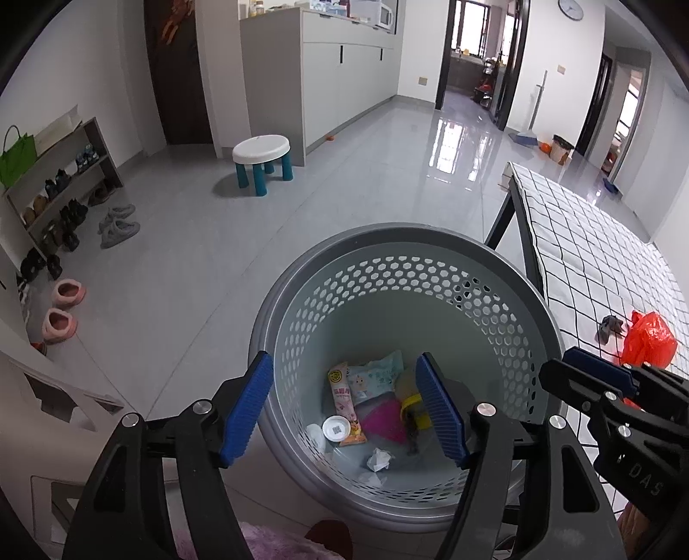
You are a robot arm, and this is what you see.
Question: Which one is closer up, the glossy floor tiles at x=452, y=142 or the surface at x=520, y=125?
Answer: The glossy floor tiles at x=452, y=142

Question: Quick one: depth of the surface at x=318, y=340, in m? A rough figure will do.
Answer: 0.29 metres

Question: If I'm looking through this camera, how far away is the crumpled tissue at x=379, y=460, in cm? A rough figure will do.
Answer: 30 centimetres

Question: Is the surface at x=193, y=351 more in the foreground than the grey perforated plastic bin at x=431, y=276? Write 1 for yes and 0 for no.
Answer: 0

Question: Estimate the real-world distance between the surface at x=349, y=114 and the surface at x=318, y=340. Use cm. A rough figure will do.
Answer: 176 centimetres

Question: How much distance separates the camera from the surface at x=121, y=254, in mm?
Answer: 857 millimetres

